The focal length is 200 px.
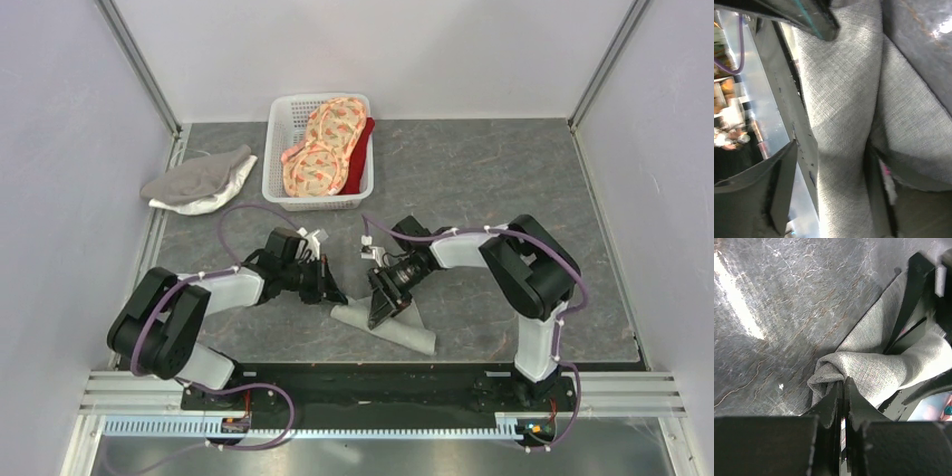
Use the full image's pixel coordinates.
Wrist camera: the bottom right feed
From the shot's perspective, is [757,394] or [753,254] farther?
[757,394]

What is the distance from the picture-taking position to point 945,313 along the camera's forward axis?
170 millimetres

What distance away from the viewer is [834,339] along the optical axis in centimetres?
15.8

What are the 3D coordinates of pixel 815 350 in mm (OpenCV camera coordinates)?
(-13, -5, 147)

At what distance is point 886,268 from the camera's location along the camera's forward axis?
0.580 feet

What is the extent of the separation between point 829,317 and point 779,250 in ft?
0.182

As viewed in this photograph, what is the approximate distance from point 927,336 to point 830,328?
0.139 m

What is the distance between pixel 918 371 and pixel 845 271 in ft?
0.414

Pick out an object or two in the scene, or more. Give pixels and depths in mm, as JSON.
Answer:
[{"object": "rolled grey-green cloth napkin", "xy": [873, 369], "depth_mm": 164}]

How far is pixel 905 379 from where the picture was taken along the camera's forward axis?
7.54 inches

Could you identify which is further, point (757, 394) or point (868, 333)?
point (868, 333)

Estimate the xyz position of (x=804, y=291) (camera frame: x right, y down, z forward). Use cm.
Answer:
(-1.8, -4.1, 12.4)

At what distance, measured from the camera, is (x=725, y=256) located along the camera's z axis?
0.089 meters

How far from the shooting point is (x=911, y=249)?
0.195 m

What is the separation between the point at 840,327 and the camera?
15.9 cm

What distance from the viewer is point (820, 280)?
12.9 cm

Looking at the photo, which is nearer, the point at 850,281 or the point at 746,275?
the point at 746,275

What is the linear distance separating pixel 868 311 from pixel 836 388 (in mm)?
91
